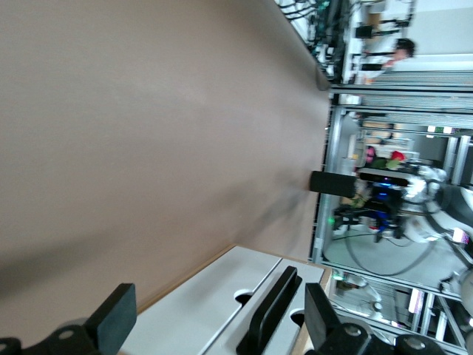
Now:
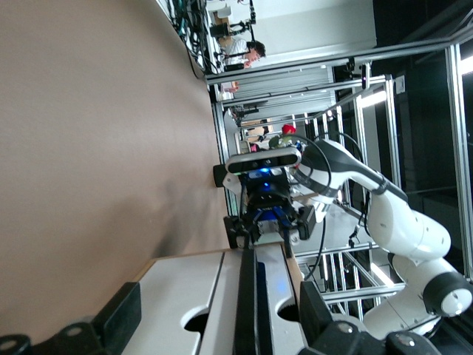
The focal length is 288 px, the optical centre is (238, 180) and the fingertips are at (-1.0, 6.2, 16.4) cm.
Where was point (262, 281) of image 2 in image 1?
[293, 290]
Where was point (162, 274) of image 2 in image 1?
[236, 258]
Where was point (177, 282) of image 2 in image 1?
[243, 267]
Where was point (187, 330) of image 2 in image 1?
[236, 300]
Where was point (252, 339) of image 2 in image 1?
[261, 319]
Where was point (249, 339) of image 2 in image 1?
[259, 318]
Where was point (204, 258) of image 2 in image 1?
[266, 257]
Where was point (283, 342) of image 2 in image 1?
[283, 331]
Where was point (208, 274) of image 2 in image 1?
[264, 270]
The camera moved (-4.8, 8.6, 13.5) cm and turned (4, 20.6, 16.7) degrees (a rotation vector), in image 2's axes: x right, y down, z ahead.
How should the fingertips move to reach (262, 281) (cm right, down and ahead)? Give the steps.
In image 1: (293, 290)
Lens distortion: small
With the camera's turn undone = (293, 290) rotated by (-4, -20.6, -16.7) degrees = (222, 305)
Shift in x = 222 - 262 = -40 px
Pixels from centre = 222 - 238 = -16 px
Depth = (focal length * move right - pixels from centre * move ahead) / shift = (288 * (-4.8) - (-16) * 13.5) / (-40) = (-1382.4 - (-216)) / (-40) = -1166.4 / (-40) = 29.2 cm
Right of the camera = (x - centre x) * depth / focal length = (262 - 238) * 29.2 / 288 = 2.4 cm
Down from the camera = (y - centre y) * depth / focal length = (281 - 180) * 29.2 / 288 = 10.2 cm
Offset = (right, down, depth) - fingertips = (2.4, 10.2, 29.2) - (-1.0, 6.2, 16.4) = (3.4, 4.0, 12.8) cm
Between the fingers? no
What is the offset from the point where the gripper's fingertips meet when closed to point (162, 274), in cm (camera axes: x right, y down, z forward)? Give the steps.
In image 1: (236, 258)
Lens distortion: small
With the camera's turn undone = (236, 258) rotated by (-4, -20.6, -16.7) degrees = (156, 298)
Shift in y = 298 - 274 = 24 px
Pixels from centre = 298 - 180 = 118 px
Depth = (focal length * move down - pixels from centre * move ahead) / shift = (288 * 8.6 - 118 * 13.5) / 24 = (2476.8 - 1593) / 24 = 883.8 / 24 = 36.8 cm
Right of the camera = (x - centre x) * depth / focal length = (162 - 238) * 36.8 / 288 = -9.7 cm
Down from the camera = (y - centre y) * depth / focal length = (274 - 180) * 36.8 / 288 = 12.0 cm
Offset = (right, down, depth) - fingertips = (-9.7, 12.0, 36.8) - (-1.0, 6.2, 16.4) = (-8.7, 5.8, 20.4) cm
Between the fingers? no
